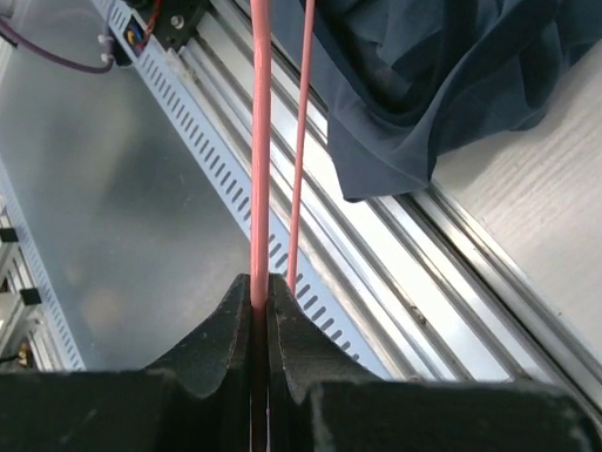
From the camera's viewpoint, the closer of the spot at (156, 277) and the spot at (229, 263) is the spot at (229, 263).
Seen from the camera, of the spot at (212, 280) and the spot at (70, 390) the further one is the spot at (212, 280).
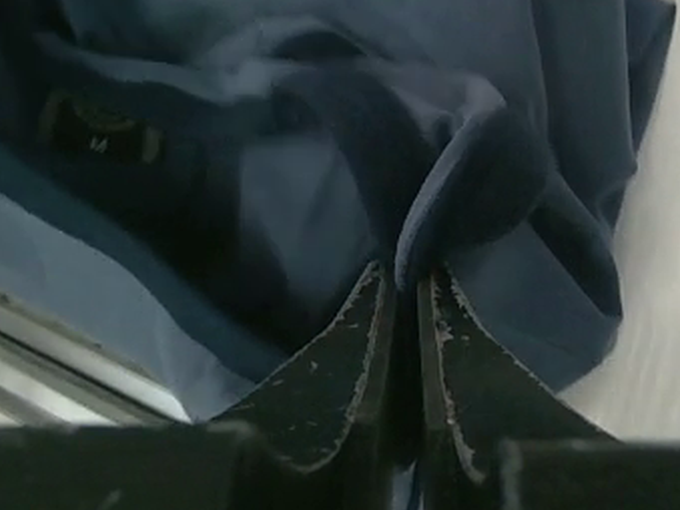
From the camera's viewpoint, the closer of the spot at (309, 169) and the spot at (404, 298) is the spot at (404, 298).
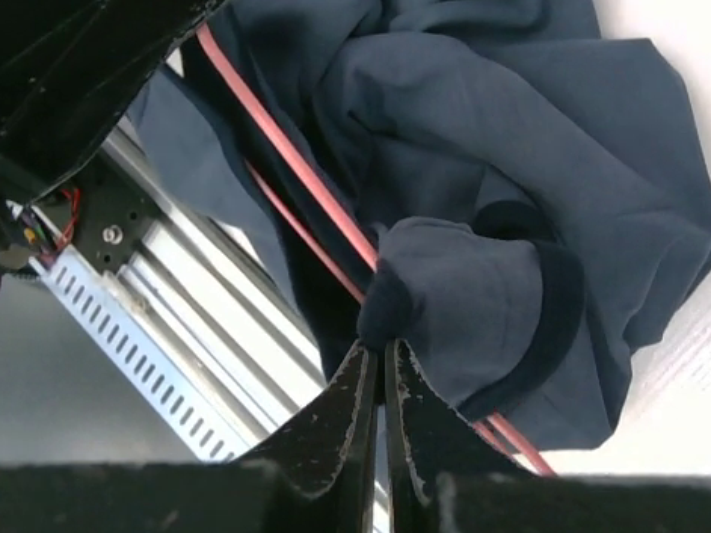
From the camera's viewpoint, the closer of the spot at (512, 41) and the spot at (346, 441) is the spot at (346, 441).
